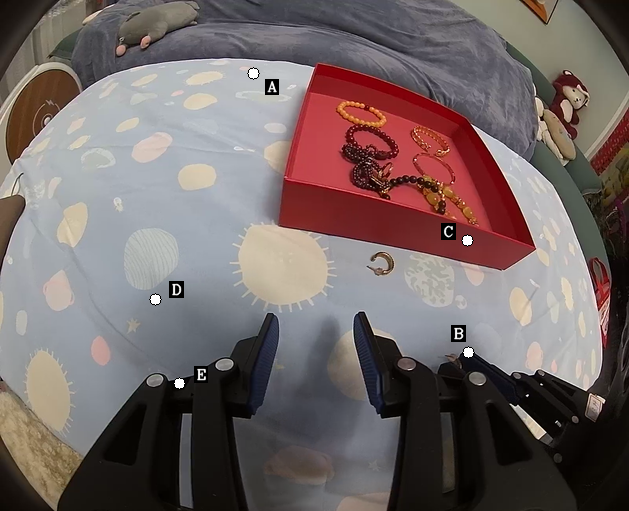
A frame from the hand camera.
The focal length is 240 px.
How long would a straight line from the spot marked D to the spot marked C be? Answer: roughly 22.8cm
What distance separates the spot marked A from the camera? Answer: Its depth is about 30.0cm.
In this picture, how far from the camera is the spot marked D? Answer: About 12.8cm.
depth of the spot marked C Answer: Looks like 16.4cm.
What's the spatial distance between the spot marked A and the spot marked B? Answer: 45.0cm
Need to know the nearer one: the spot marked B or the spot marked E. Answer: Should be the spot marked E.
